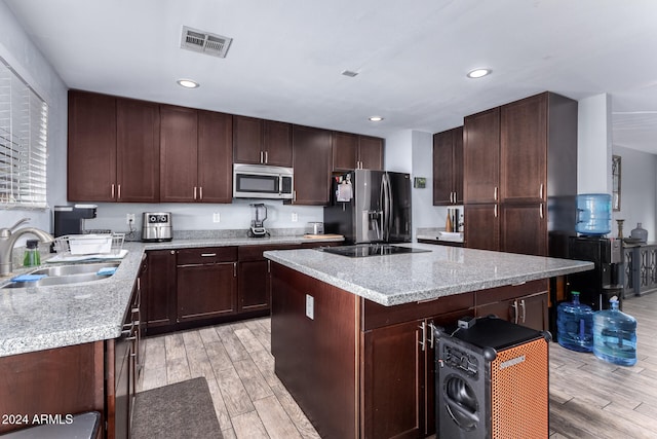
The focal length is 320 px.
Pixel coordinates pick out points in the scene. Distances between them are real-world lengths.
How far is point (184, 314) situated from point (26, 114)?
207 cm

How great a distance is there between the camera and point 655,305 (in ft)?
13.7

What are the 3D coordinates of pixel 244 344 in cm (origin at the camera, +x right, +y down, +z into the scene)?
(-76, 114, 292)

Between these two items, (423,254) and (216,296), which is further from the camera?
(216,296)

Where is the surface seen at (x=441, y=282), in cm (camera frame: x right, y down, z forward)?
(48, 27, 137)

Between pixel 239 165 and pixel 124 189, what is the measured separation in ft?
3.97

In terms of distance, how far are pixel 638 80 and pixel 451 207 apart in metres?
2.42

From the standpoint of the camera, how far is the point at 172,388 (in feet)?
7.18

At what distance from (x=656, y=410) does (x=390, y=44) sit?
2837 mm

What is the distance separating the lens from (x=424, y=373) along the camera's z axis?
1.53m

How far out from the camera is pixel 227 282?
3.42 m

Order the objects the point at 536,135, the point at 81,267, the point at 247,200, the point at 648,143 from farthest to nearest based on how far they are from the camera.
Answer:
the point at 648,143 > the point at 247,200 > the point at 536,135 > the point at 81,267

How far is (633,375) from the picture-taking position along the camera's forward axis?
93.0 inches

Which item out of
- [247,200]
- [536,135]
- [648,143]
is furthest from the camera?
[648,143]

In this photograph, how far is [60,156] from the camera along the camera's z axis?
2.84 metres

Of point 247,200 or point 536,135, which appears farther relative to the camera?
point 247,200

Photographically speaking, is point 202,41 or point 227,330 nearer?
point 202,41

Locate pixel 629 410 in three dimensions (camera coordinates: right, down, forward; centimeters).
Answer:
(181, 115, 193)

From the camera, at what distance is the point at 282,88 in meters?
3.03

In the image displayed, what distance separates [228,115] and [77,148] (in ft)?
4.96

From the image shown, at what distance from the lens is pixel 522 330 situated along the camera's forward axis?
1.41 m

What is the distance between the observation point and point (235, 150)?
150 inches

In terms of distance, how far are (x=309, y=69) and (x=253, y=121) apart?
1489mm
